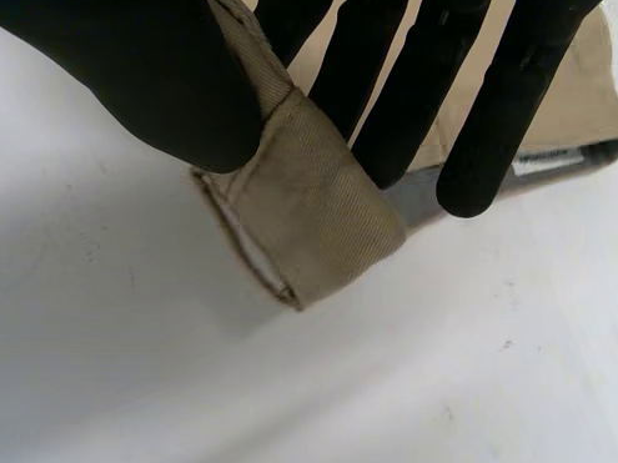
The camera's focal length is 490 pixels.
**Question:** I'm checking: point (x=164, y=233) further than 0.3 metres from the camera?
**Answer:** no

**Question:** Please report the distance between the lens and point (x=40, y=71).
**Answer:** 0.194 metres

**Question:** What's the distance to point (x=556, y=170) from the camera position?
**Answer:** 0.321 metres

